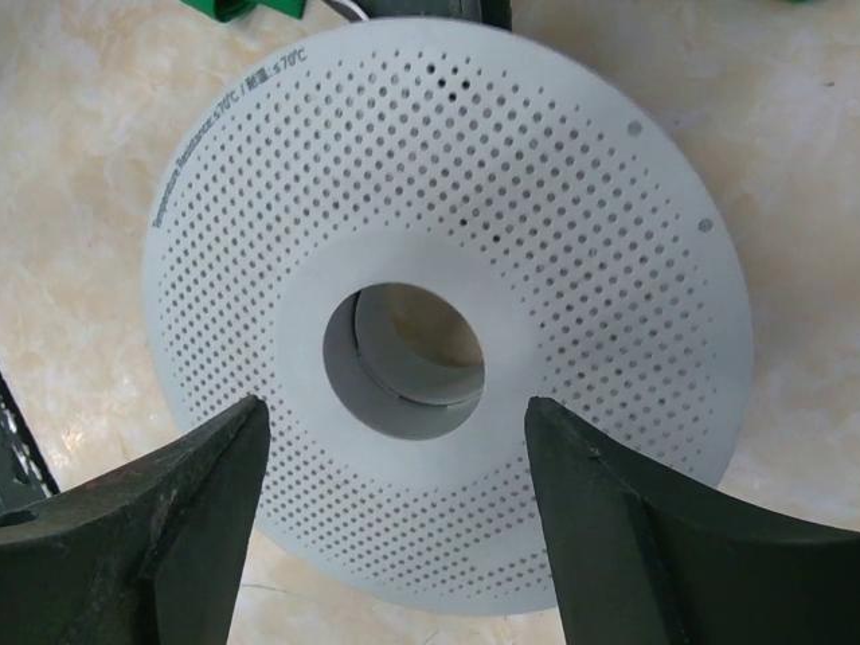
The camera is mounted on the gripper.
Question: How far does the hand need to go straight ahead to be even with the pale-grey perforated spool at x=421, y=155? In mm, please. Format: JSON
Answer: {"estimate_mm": 61}

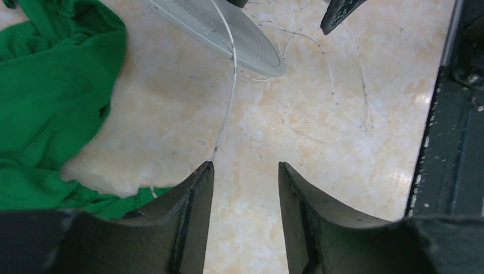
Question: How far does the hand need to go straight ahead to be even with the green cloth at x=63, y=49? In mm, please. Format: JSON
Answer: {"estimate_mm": 165}

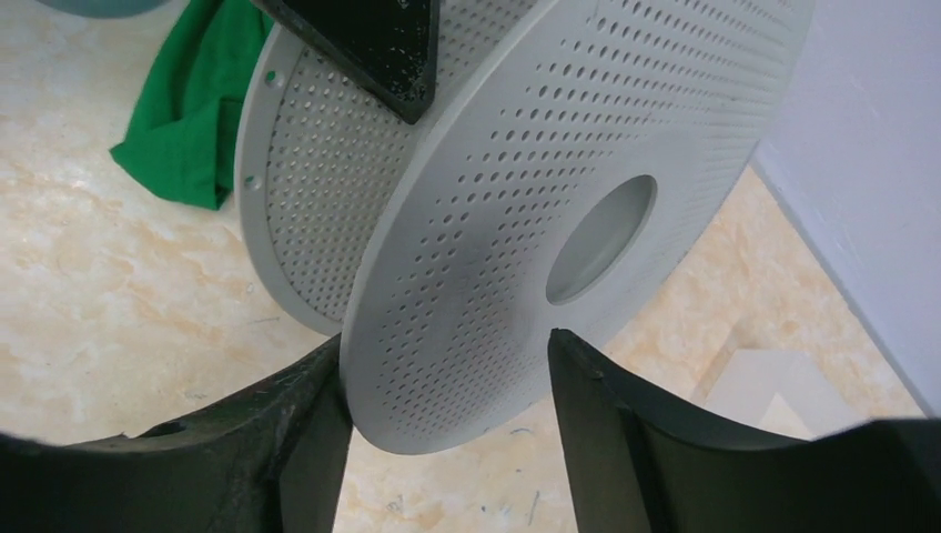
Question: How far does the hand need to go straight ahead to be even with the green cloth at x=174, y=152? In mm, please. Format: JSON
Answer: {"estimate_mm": 137}

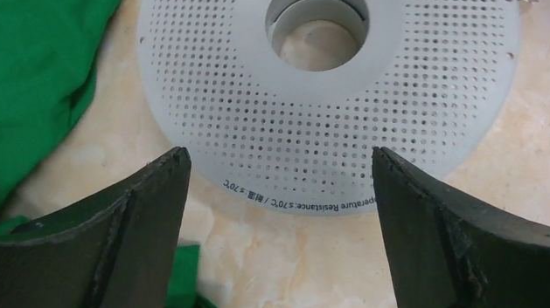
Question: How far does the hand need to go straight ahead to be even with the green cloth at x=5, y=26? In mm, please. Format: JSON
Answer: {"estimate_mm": 119}

